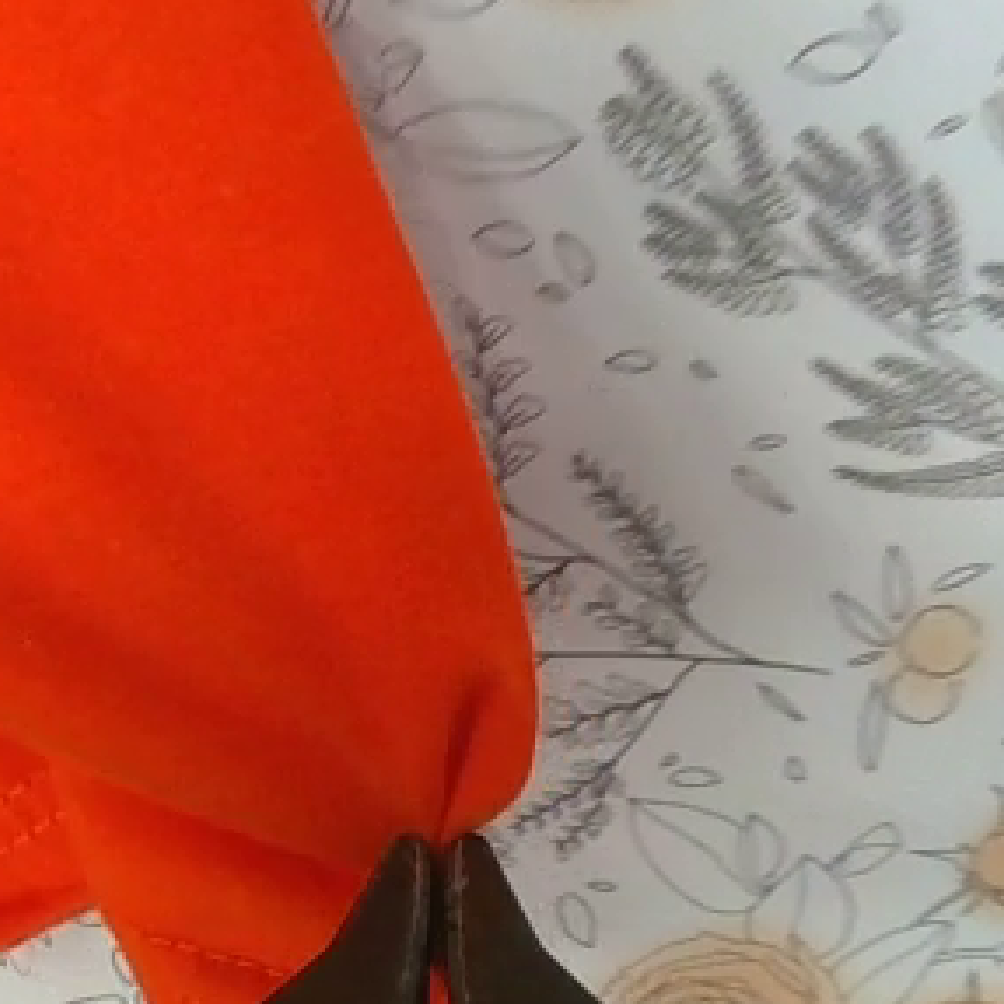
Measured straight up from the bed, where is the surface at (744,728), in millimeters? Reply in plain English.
Measured up from the bed, the surface at (744,728) is at 0 mm.
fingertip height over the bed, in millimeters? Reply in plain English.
The fingertips are 44 mm off the bed.
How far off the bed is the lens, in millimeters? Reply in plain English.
The camera is 171 mm above the bed.
